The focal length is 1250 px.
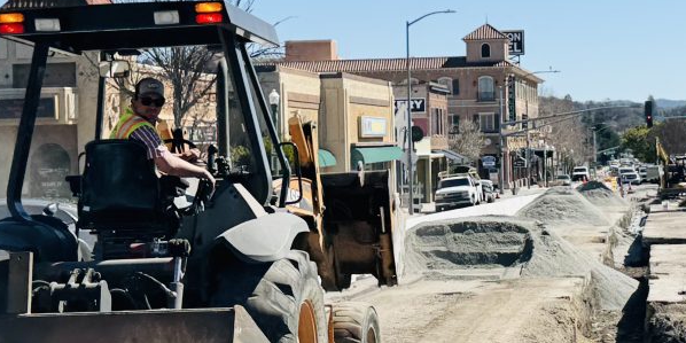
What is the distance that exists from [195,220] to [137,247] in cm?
35

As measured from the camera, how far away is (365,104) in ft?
190

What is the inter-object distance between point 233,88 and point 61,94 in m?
19.9

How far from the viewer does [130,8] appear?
740 cm

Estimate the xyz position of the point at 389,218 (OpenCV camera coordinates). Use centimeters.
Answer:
(36, 36, 969)

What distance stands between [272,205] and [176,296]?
3.76 feet

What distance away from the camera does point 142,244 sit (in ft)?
23.0

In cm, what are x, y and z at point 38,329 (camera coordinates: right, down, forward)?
(-148, 77, 633)

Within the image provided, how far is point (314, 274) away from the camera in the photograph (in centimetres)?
759

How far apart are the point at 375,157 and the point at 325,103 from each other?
12.4 ft

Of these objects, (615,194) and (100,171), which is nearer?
(100,171)

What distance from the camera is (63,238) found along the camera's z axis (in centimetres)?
753

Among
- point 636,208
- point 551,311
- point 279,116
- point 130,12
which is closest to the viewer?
point 130,12

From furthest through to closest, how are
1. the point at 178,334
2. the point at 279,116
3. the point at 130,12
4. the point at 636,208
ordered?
the point at 636,208 → the point at 279,116 → the point at 130,12 → the point at 178,334

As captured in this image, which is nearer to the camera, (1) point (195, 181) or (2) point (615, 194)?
(1) point (195, 181)

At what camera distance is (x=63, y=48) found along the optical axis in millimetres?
8138

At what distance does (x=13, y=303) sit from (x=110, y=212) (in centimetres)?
81

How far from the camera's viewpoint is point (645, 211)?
63540mm

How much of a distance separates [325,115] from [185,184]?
46.5 metres

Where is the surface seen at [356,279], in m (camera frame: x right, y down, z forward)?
(0.23, 1.80, 21.06)

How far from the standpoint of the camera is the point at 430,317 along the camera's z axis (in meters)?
17.0

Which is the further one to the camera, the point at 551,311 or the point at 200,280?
the point at 551,311

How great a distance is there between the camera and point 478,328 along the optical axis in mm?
15578
